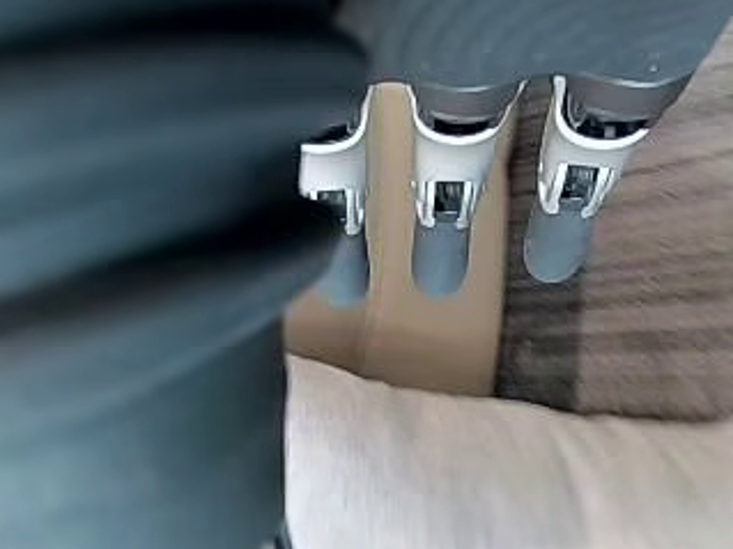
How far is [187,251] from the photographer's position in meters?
0.061

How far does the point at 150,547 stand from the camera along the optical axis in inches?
2.61

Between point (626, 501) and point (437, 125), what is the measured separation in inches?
8.30

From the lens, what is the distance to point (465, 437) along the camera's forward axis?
288mm

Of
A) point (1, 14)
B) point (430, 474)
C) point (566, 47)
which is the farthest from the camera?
point (430, 474)

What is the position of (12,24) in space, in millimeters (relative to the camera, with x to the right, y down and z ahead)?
(-22, -16, 47)

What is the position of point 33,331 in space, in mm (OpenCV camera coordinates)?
(-26, 5, 55)

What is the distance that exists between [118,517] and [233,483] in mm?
12

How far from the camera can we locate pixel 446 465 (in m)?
0.271

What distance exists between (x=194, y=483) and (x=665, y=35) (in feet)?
0.265

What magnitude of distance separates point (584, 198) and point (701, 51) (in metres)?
0.054

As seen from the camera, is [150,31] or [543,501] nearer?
[150,31]

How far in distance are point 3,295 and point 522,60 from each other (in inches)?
2.80

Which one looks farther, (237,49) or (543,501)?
(543,501)

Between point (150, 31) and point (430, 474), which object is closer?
point (150, 31)

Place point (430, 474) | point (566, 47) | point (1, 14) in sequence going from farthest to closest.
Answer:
point (430, 474) > point (566, 47) > point (1, 14)

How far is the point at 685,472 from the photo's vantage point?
0.309 metres

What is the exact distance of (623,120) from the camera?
0.416ft

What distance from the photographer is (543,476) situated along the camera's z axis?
0.278 m

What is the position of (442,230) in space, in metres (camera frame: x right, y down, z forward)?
(0.019, -0.010, 0.169)

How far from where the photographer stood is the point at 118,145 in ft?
0.171

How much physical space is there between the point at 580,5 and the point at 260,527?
0.071m

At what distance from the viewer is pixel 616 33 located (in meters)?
0.092
